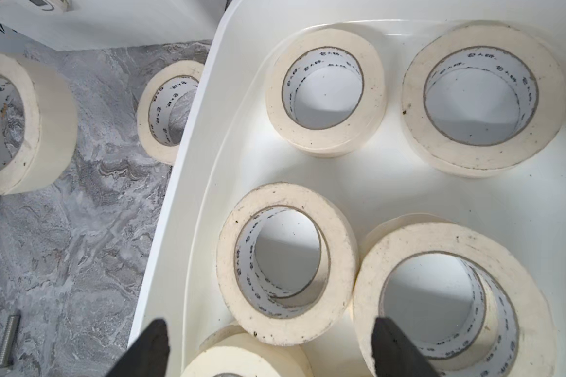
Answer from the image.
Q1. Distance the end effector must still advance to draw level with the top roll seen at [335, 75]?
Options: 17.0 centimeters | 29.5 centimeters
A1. 29.5 centimeters

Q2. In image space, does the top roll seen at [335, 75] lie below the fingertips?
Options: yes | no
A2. no

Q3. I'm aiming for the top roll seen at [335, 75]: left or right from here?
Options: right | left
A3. right

